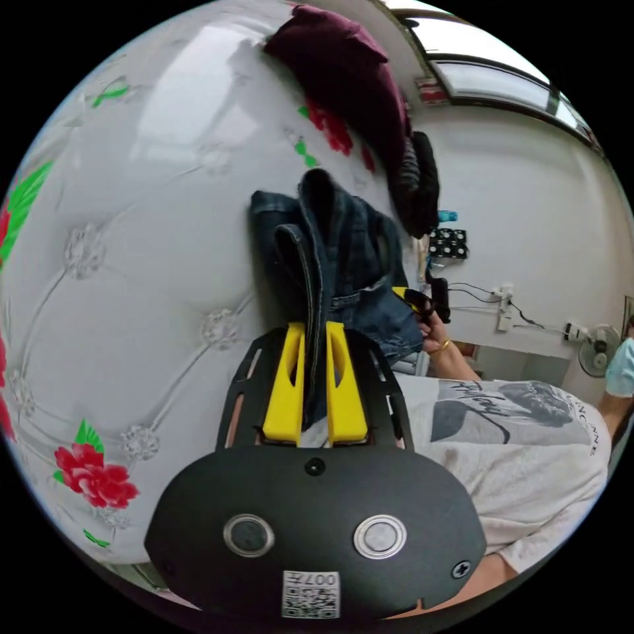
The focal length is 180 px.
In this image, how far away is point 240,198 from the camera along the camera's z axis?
12.7cm

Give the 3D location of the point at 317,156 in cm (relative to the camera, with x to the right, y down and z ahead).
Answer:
(-0.2, -22.7, 19.3)

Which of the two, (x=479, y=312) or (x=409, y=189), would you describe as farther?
(x=479, y=312)

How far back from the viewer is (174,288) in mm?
101

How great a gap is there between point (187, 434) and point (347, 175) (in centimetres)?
40.2

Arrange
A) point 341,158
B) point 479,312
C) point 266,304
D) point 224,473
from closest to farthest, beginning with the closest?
point 224,473 → point 266,304 → point 341,158 → point 479,312

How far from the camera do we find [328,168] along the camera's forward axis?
216 mm

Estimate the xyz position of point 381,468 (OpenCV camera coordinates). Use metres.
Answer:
(0.019, 0.045, 0.044)

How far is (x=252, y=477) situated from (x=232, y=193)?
17.8 cm

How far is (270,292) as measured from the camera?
0.17 meters

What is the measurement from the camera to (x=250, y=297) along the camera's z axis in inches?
5.94

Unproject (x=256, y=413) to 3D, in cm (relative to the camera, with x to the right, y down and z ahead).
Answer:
(-2.5, 3.6, 6.6)

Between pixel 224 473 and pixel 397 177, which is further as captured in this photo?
pixel 397 177

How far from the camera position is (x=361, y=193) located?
1.000 ft

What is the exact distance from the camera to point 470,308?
3.573 ft

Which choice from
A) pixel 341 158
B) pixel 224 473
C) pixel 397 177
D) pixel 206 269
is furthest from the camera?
pixel 397 177

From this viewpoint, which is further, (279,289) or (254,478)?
(279,289)

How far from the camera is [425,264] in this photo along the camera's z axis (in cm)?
88.8

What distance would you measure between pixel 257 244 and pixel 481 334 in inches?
62.30

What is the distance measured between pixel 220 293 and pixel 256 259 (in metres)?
0.04

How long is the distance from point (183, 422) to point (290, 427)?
11.1 cm

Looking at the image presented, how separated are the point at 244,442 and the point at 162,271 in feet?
0.37

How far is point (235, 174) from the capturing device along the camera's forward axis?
0.12 metres
